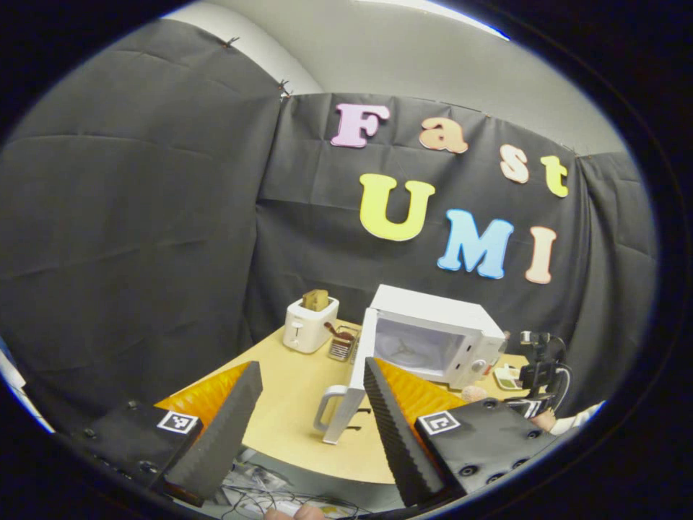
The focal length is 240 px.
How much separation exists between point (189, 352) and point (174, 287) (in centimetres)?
35.9

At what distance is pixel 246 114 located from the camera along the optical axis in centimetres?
81.1

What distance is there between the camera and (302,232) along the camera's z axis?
3.654ft

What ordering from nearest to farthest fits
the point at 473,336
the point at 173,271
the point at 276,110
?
the point at 473,336, the point at 173,271, the point at 276,110

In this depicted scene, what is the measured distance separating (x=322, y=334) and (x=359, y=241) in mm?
531

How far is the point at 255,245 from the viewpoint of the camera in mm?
1099

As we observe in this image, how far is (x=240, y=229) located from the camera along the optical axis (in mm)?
974

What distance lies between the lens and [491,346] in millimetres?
550

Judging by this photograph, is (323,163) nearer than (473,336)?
No

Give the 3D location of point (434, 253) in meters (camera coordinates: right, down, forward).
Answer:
(0.435, -0.035, 1.070)

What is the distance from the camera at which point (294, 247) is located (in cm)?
113.3

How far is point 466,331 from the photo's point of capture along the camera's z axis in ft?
1.91

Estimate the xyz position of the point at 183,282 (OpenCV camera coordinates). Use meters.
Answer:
(-0.621, 0.096, 0.720)

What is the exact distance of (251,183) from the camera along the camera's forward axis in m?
0.98

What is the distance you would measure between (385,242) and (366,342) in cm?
71.8

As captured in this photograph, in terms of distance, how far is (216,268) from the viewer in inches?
34.39

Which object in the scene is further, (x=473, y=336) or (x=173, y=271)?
(x=173, y=271)

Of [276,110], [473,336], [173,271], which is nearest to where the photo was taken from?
[473,336]

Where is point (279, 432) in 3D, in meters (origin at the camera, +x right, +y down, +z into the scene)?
(-0.134, 0.450, 0.368)

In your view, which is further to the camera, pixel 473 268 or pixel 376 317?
pixel 473 268

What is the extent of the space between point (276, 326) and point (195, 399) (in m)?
1.19

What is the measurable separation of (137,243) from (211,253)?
0.34m

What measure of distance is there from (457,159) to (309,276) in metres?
1.03
